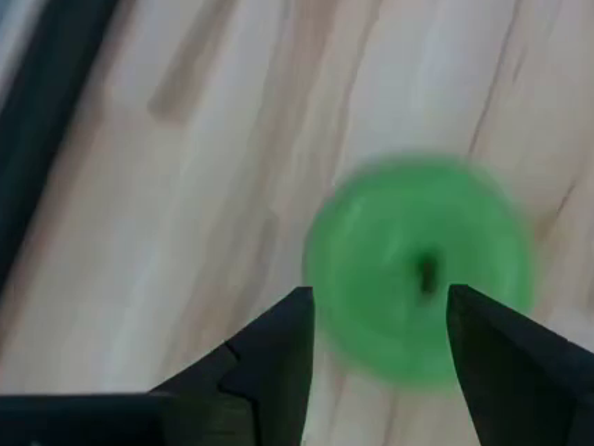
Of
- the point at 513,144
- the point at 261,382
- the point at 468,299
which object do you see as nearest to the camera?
the point at 261,382

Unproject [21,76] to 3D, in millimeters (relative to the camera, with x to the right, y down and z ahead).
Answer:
(-116, -62, 201)

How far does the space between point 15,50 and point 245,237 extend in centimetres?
12.6

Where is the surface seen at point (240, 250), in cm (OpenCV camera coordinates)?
(-2.4, 1.2, 20.0)

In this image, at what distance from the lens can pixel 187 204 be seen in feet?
0.67

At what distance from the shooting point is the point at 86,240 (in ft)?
0.68

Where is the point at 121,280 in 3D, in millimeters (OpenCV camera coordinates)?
(-76, 25, 203)

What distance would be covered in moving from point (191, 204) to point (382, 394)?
0.385 ft

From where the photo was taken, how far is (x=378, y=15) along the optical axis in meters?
0.21

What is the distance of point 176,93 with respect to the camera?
0.21 metres

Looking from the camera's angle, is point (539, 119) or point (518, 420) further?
point (539, 119)

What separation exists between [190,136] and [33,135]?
0.07m

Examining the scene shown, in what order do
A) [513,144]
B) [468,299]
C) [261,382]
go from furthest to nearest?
[513,144], [468,299], [261,382]

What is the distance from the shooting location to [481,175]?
19.6 centimetres

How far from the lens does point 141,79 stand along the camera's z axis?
213 millimetres

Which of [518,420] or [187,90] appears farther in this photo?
[187,90]

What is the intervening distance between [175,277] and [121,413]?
0.17 m

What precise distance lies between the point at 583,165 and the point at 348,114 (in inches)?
4.35

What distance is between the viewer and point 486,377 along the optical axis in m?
0.08

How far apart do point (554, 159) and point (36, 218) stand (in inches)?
9.22

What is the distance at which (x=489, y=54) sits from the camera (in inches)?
7.98

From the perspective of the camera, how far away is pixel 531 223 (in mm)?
192
